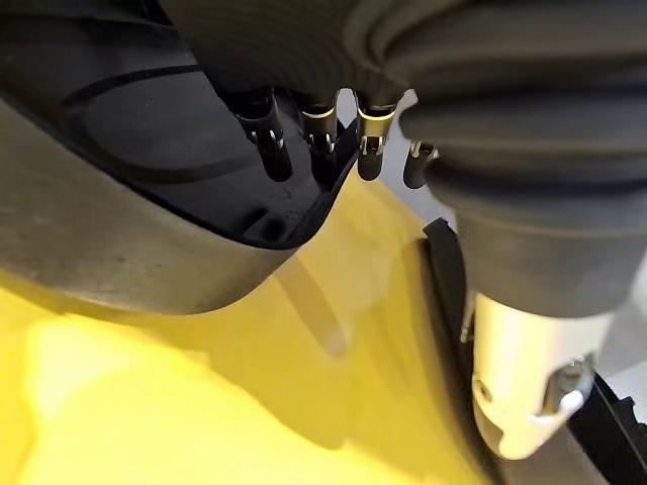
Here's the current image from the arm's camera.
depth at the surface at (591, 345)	6 centimetres
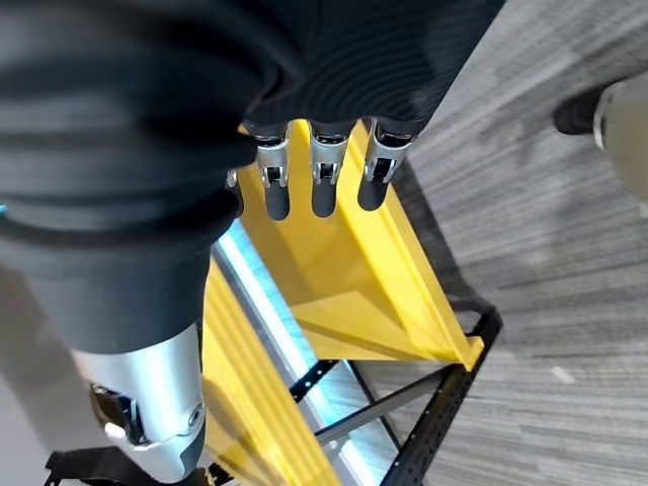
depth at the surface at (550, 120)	49 centimetres
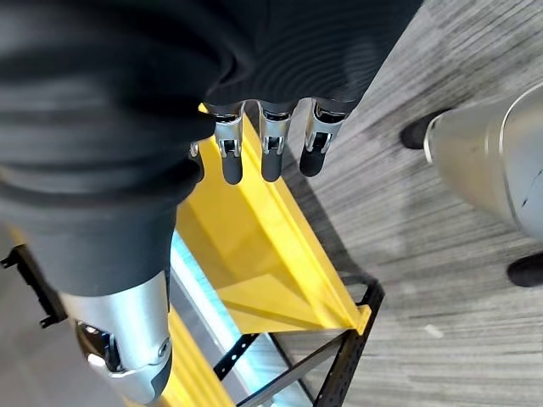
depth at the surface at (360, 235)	69 centimetres
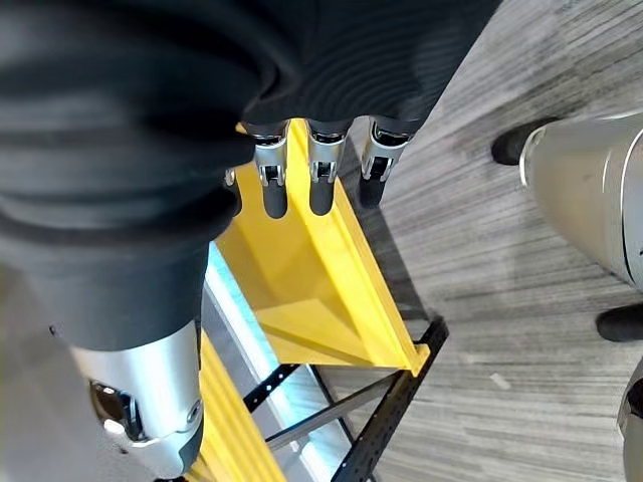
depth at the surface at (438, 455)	93 centimetres
